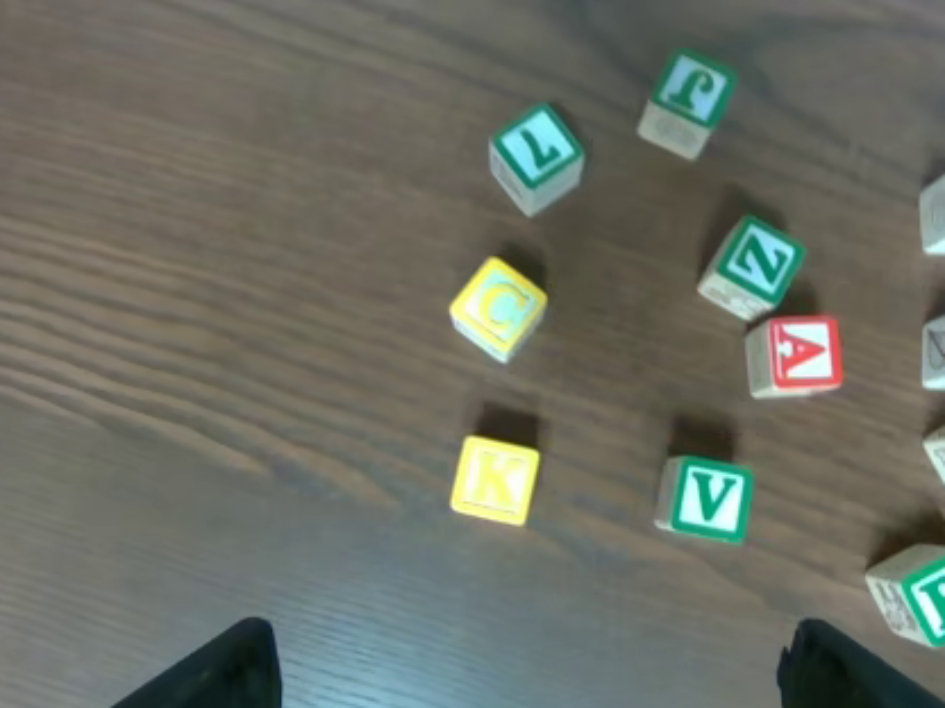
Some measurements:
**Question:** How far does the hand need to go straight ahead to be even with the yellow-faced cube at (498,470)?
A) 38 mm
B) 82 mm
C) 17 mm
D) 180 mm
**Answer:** D)

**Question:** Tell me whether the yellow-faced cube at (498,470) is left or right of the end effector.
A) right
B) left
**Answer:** B)

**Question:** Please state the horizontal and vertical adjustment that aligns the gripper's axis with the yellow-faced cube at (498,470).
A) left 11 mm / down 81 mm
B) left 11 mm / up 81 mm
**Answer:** A)

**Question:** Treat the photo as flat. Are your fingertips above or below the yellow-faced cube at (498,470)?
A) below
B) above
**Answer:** A)

